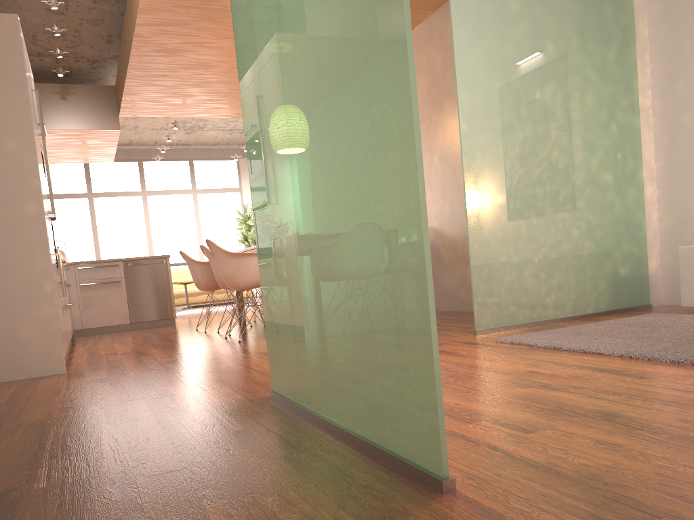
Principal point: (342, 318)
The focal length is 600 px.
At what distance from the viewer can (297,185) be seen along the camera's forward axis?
1922mm

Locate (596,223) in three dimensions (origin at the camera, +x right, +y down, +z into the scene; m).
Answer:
(1.79, -0.67, 4.22)

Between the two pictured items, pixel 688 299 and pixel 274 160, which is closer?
pixel 274 160

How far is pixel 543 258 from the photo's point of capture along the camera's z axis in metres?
4.04

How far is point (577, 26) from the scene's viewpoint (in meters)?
4.09

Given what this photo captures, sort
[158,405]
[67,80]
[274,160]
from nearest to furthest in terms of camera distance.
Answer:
[274,160] < [158,405] < [67,80]

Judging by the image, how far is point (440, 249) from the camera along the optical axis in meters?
5.92

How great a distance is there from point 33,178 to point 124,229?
870cm

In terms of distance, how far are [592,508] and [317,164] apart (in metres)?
1.15

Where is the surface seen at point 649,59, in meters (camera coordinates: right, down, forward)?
(2.27, -1.92, 4.42)

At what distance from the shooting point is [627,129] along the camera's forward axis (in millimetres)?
4307

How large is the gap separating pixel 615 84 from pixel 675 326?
196 centimetres

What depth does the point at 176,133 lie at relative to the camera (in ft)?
37.6

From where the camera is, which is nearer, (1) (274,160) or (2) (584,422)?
(2) (584,422)

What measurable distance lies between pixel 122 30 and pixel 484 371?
6180mm

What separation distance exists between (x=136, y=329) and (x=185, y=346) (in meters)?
2.80

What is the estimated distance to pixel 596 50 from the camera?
13.7ft

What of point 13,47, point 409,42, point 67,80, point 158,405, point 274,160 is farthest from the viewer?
point 67,80

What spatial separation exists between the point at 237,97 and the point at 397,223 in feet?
22.6

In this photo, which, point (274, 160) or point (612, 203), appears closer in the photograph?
point (274, 160)

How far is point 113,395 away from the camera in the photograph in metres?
2.91

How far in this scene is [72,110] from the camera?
7668 millimetres

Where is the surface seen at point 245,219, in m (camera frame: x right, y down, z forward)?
(-2.03, -2.06, 12.44)
